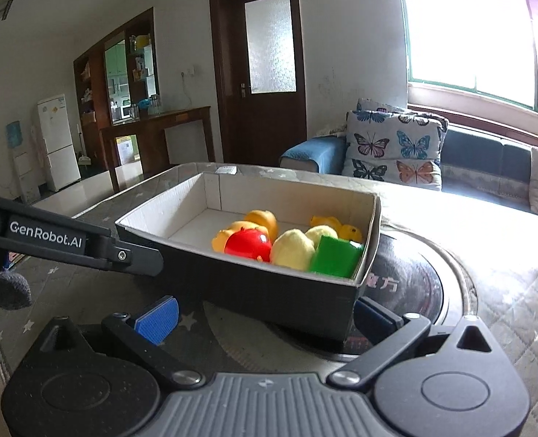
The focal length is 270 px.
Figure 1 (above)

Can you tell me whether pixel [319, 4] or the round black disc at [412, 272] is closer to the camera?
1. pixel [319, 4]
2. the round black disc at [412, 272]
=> 2.
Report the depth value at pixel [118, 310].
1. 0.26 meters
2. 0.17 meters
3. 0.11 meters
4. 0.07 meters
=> 1.
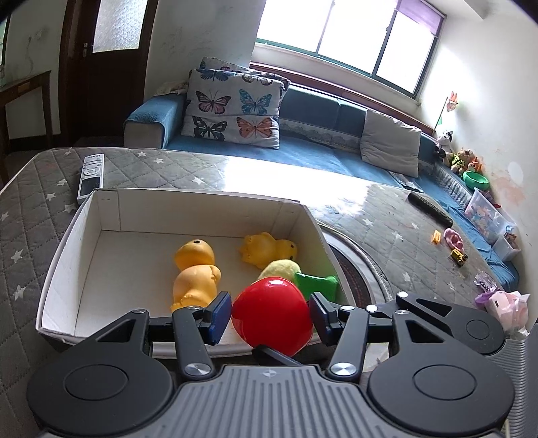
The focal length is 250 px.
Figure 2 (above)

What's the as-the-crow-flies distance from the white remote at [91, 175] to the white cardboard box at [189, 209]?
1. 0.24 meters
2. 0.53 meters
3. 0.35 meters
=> 1.
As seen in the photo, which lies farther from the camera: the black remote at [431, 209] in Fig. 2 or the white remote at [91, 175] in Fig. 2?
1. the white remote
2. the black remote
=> 2.
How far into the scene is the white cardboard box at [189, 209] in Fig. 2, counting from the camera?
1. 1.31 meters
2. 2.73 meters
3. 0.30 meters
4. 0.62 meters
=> 3.
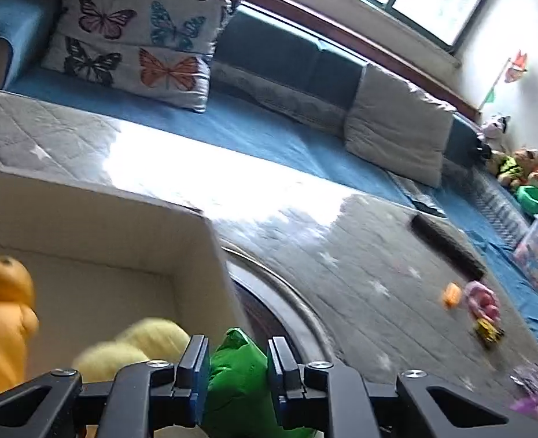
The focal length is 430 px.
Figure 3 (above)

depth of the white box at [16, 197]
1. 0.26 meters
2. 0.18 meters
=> 1.
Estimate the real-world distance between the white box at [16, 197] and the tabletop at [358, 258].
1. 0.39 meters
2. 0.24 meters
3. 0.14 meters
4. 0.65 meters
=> 1.
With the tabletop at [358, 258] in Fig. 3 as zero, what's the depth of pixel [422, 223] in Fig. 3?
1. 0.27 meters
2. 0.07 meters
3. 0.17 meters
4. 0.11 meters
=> 3.
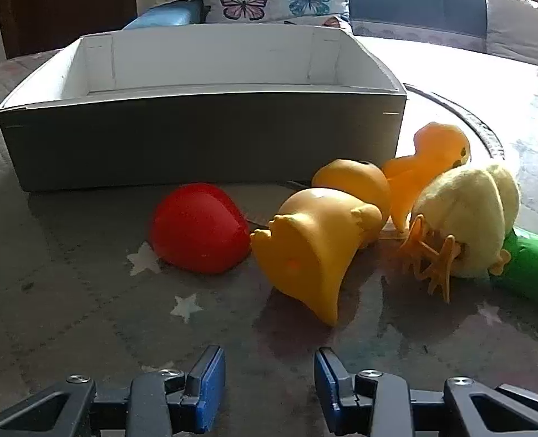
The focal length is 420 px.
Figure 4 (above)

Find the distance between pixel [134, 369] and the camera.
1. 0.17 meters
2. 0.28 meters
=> 1.
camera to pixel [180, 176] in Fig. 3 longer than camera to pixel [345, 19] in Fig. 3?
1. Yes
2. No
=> 2.
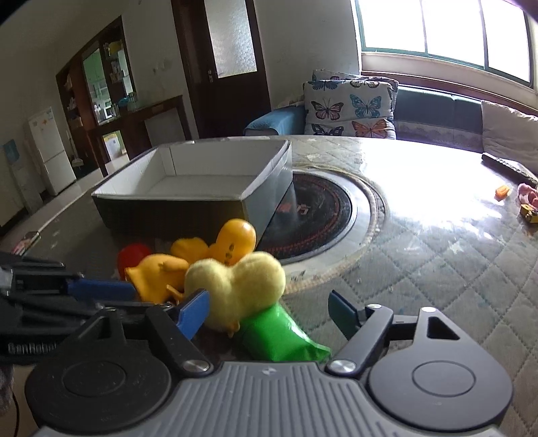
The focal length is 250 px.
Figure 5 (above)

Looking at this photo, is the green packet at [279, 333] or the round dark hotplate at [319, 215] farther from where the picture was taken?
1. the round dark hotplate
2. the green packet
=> 1.
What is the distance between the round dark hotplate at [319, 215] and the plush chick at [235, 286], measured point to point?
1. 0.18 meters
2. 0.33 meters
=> 1.
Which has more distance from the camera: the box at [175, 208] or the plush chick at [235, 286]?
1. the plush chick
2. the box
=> 2.
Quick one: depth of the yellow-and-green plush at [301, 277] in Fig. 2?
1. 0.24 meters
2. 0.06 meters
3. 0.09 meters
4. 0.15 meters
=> 1.
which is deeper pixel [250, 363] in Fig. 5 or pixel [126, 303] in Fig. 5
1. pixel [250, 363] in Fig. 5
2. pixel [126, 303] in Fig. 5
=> 2.
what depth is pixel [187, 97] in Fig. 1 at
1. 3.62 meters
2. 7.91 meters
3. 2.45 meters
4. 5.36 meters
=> 3.
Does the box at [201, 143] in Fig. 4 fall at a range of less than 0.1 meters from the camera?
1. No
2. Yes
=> 1.
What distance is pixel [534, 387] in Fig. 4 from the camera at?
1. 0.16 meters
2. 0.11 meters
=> 1.
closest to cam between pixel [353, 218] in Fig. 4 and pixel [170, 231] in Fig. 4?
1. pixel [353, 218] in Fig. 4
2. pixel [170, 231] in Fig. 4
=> 1.
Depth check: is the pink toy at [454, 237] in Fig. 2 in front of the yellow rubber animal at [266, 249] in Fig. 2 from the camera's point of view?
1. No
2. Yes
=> 1.
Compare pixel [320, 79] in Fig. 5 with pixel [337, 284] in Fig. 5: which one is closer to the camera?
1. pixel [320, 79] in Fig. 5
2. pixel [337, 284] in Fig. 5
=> 2.
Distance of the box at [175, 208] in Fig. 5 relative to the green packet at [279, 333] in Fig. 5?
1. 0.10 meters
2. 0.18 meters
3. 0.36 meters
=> 2.
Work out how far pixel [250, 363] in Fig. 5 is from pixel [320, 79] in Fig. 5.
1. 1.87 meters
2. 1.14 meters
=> 1.
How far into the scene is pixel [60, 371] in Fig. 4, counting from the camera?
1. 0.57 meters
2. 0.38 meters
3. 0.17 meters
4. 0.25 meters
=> 3.
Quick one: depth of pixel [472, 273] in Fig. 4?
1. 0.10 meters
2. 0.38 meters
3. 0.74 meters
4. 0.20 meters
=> 4.
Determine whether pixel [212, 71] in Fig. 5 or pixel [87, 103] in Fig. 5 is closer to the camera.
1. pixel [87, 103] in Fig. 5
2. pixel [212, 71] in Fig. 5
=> 2.
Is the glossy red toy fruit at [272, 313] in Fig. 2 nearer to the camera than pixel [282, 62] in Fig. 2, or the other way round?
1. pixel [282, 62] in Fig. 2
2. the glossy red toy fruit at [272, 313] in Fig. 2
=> 2.
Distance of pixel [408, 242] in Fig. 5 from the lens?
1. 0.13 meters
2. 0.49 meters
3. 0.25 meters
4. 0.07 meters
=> 3.
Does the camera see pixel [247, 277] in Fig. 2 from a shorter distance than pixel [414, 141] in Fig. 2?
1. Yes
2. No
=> 1.
